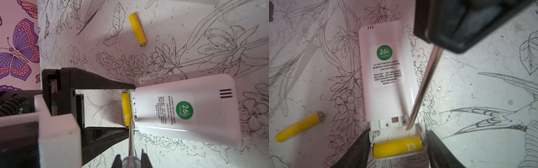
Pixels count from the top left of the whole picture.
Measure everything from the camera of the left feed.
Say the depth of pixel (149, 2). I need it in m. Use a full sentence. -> The camera is separated from pixel (149, 2) by 0.16 metres.
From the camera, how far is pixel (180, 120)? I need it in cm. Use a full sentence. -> In this image, the depth of pixel (180, 120) is roughly 12 centimetres.
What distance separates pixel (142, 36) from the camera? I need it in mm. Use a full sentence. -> Pixel (142, 36) sits 160 millimetres from the camera.
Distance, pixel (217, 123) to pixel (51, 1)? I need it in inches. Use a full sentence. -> The Euclidean distance from pixel (217, 123) to pixel (51, 1) measures 22 inches.
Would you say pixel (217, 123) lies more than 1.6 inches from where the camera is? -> yes
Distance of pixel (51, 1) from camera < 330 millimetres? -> no
